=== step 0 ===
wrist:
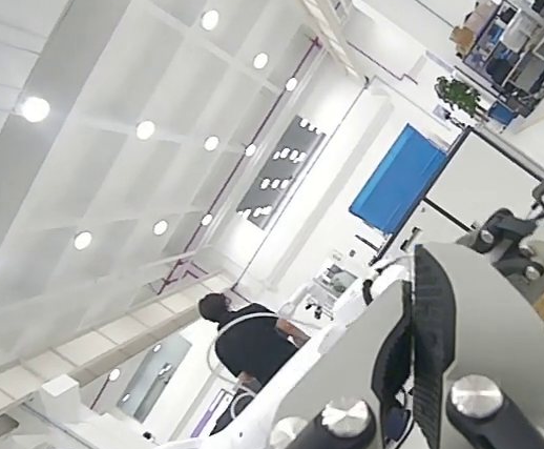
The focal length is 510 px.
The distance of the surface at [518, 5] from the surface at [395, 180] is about 4.68m.
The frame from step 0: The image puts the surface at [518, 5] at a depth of 5.48m.
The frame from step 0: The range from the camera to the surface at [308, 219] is 6.63m.
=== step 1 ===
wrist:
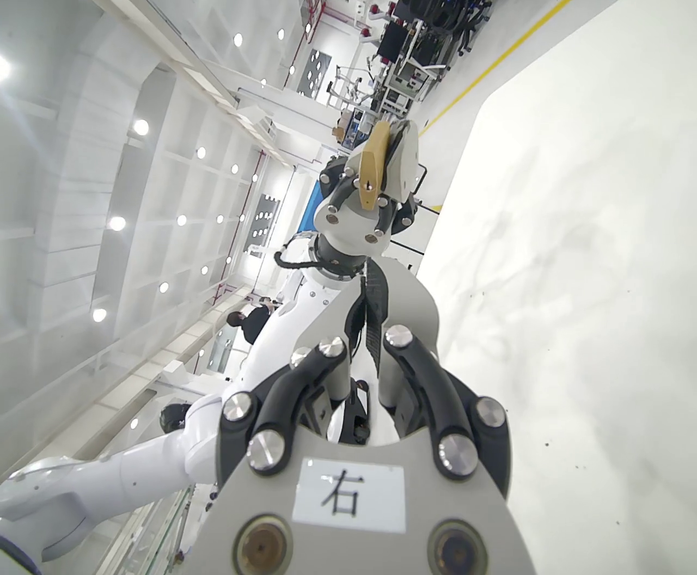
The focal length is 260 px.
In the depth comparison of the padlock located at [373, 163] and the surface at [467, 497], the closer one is the surface at [467, 497].
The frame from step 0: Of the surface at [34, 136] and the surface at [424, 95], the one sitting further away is the surface at [424, 95].
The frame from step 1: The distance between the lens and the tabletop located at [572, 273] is 0.21m.
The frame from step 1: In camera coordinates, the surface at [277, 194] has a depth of 6.35m.
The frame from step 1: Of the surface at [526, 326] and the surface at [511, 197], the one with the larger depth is the surface at [511, 197].
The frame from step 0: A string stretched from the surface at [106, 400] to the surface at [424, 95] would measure 5.68m.
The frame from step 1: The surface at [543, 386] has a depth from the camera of 0.20m.
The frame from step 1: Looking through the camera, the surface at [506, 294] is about 0.28m away.
